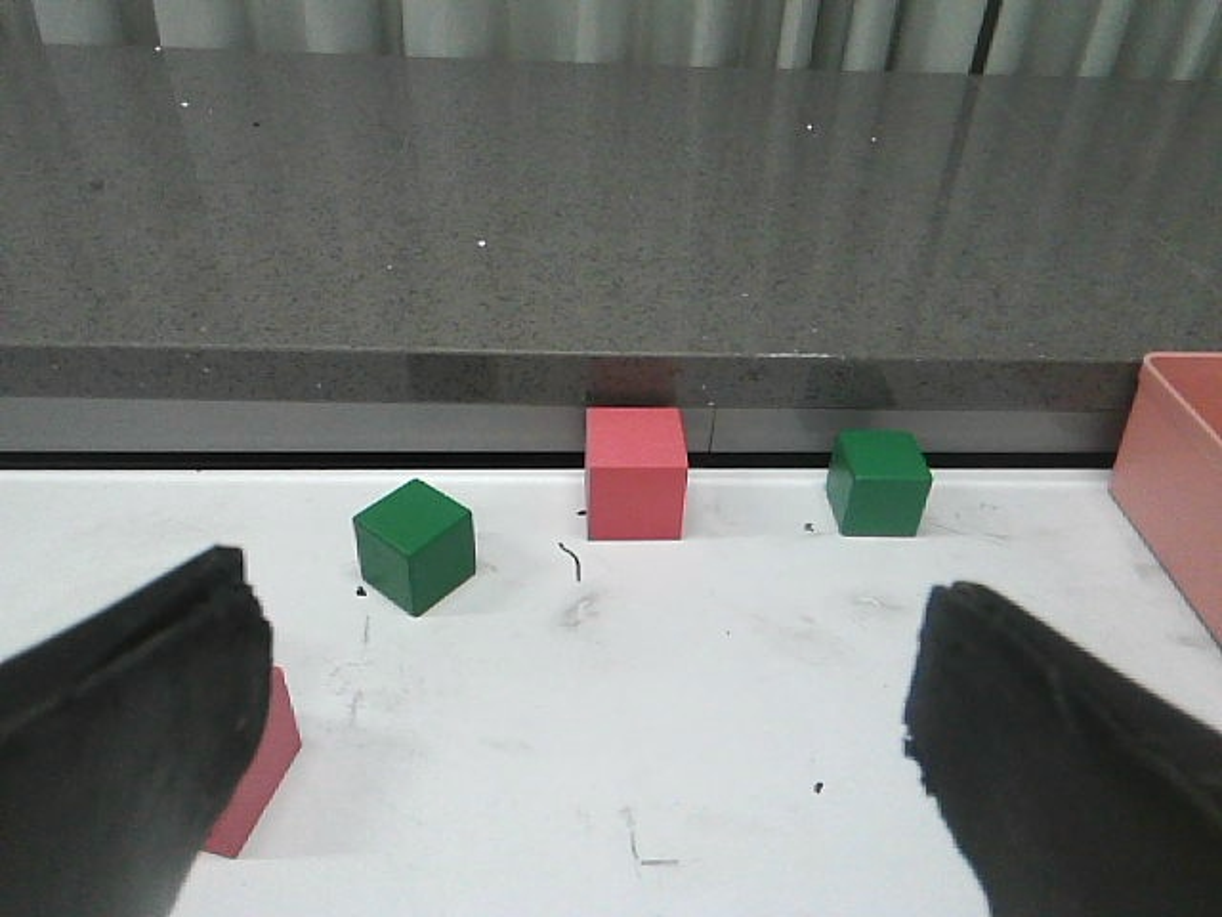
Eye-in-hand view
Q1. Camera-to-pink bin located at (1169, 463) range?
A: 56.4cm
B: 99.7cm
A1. A

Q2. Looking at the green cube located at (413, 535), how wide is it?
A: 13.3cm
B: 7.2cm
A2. B

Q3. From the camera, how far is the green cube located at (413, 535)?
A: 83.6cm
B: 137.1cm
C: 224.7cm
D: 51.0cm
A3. D

